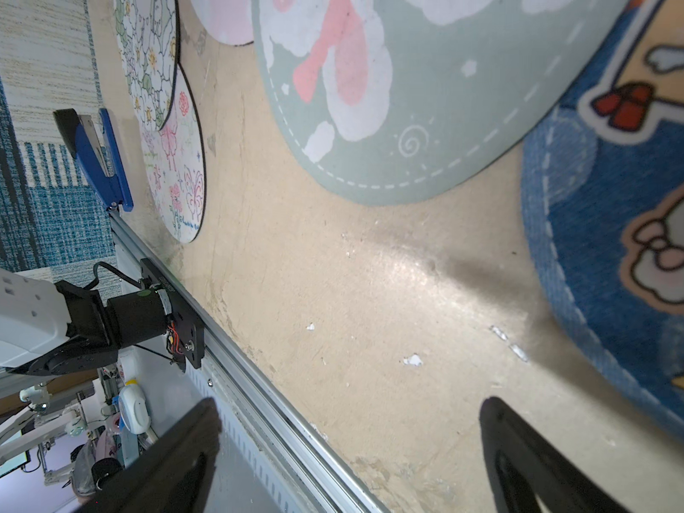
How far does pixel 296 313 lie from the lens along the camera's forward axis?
0.213 metres

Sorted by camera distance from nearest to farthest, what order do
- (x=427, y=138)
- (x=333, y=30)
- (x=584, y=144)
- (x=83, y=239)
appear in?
(x=584, y=144), (x=427, y=138), (x=333, y=30), (x=83, y=239)

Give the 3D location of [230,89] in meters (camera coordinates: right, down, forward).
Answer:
(-0.083, -0.115, 0.216)

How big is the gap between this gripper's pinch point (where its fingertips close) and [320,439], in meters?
0.160

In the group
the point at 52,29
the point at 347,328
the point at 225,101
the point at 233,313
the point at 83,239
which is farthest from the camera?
the point at 83,239

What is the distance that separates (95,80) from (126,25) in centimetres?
27.4

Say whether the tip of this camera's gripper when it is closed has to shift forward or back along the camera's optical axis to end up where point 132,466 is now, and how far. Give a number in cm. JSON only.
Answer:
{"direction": "back", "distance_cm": 2.7}

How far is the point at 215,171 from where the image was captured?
0.838 ft

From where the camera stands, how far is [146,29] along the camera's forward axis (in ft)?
0.952

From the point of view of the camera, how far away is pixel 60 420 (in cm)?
105.3

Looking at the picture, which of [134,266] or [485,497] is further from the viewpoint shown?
[134,266]

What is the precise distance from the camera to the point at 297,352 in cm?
22.2

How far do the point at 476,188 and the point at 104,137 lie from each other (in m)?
0.588

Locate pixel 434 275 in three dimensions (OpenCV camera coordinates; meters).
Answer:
(0.043, 0.008, 0.132)

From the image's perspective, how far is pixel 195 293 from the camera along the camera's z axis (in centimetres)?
35.1

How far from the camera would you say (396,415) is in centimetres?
16.4

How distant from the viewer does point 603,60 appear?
0.266 ft

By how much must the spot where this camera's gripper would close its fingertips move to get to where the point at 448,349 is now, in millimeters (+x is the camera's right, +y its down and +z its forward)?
(46, -10, 38)

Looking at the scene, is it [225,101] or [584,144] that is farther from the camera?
[225,101]

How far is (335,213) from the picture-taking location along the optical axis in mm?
167

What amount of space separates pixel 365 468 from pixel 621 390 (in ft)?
0.511

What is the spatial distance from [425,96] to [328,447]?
0.756 feet

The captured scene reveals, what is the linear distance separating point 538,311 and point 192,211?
0.306 meters

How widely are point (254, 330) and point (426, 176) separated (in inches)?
8.11

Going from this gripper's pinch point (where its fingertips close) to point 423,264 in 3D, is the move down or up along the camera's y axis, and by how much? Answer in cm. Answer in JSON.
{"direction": "up", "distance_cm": 4.6}

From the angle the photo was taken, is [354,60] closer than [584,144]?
No

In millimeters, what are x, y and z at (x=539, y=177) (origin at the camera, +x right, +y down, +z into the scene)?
(68, -25, 97)
